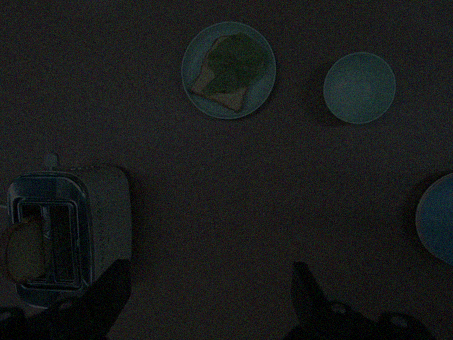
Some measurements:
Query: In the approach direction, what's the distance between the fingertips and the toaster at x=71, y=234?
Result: 305 millimetres
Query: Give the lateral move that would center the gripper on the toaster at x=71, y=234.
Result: 264 millimetres left
